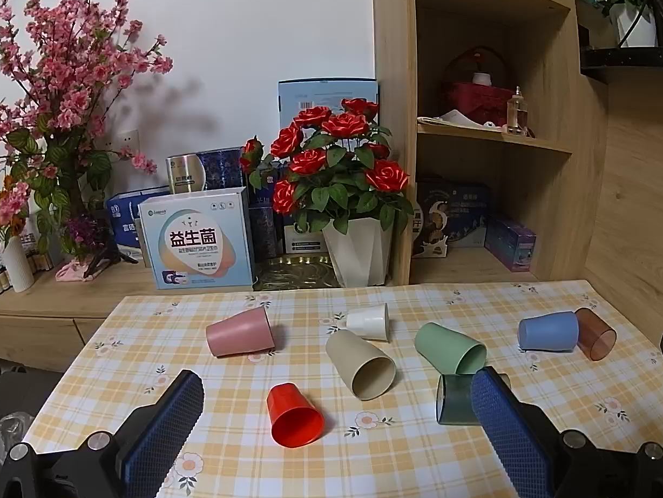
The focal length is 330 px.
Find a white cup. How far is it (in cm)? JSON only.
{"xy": [369, 324], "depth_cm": 53.9}
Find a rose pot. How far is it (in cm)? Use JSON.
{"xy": [359, 253], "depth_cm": 71.5}
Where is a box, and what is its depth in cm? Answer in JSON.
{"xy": [197, 236], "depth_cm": 75.0}
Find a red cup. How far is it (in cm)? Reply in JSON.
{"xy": [297, 424], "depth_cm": 39.7}
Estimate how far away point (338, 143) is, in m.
0.573
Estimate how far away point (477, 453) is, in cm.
34.6
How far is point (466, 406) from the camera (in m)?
0.366
